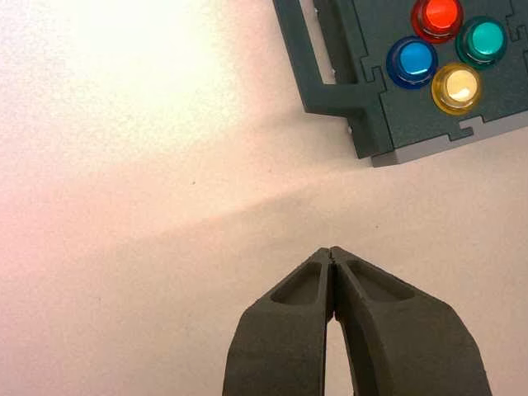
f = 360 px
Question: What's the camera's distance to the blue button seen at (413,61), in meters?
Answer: I'd say 0.217 meters.

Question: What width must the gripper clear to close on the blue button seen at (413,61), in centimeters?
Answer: Around 3.1 centimeters across.

